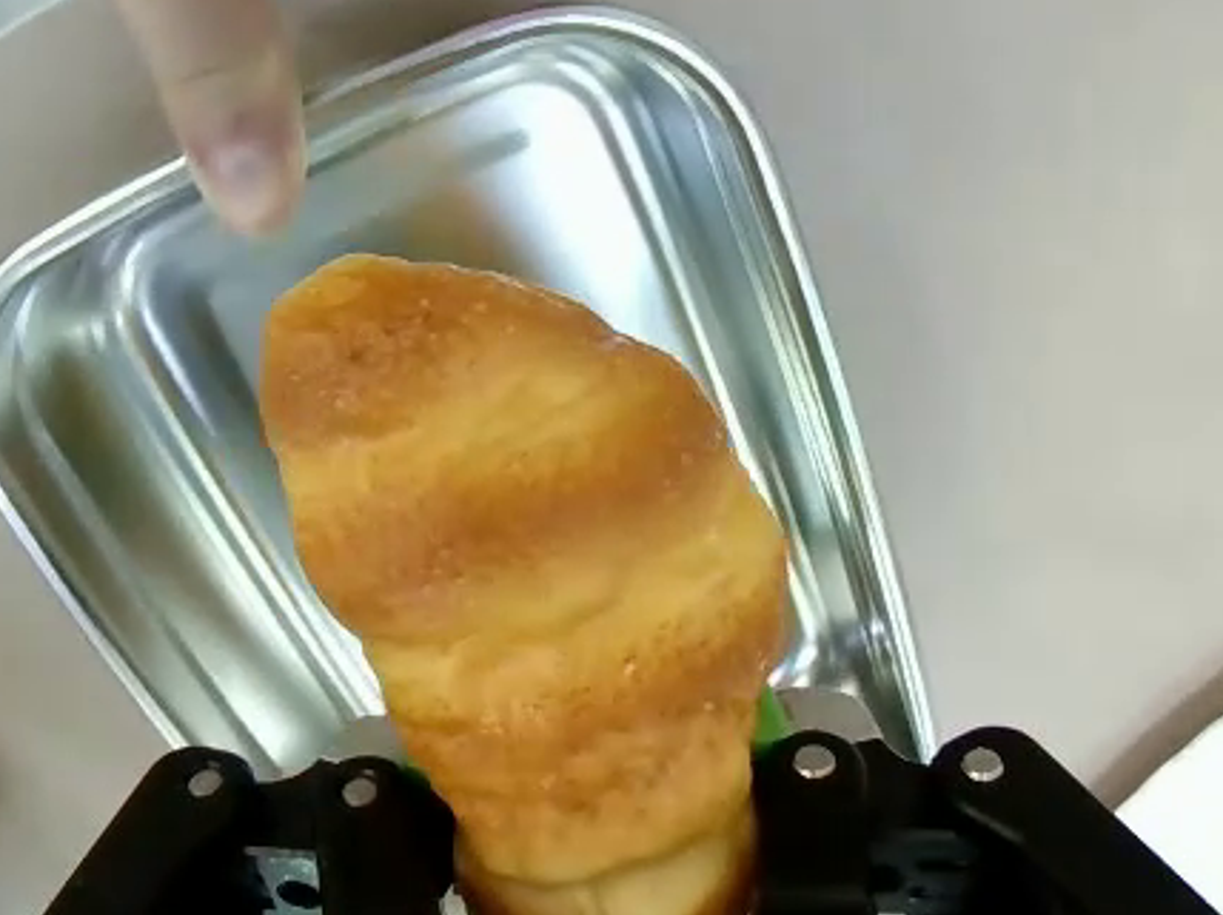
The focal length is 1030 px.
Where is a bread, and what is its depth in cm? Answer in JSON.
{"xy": [523, 614], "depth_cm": 9.6}
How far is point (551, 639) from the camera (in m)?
0.097
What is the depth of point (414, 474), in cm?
9.6
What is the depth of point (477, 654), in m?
0.096
